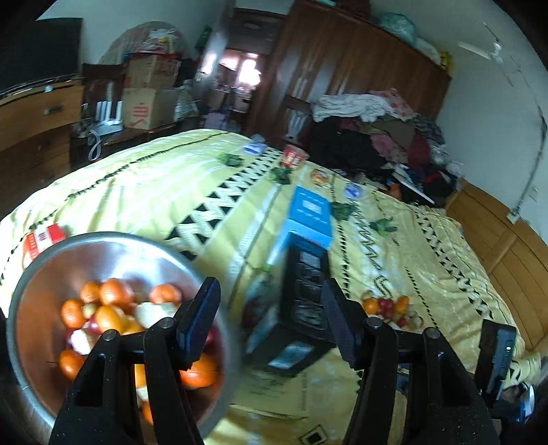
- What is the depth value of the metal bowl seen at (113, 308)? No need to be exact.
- It's 7in away.
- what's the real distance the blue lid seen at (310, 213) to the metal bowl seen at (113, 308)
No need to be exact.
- Just about 14in.
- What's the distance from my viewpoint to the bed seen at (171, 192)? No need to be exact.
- It's 21in away.
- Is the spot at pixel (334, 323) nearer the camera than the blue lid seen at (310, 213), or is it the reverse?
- The spot at pixel (334, 323) is nearer the lens.
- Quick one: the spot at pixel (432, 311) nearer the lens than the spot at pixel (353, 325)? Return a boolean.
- false
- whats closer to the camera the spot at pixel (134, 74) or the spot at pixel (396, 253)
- The spot at pixel (396, 253) is nearer.
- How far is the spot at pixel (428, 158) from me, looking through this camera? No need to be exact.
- 52in from the camera.
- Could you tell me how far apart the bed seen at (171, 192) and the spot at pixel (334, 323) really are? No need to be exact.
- It's about 22in.
